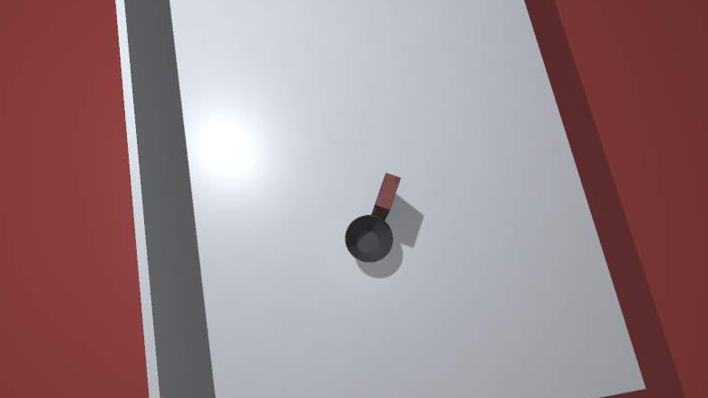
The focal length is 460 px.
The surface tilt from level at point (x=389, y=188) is 0 deg.
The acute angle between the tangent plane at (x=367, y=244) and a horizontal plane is 0 deg.
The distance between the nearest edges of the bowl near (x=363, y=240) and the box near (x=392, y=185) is 6 mm.
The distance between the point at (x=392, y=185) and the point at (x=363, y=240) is 161 mm.
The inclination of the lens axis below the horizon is 75 deg.
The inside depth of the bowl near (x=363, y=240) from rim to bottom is 49 mm.
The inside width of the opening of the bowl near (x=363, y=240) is 102 mm.
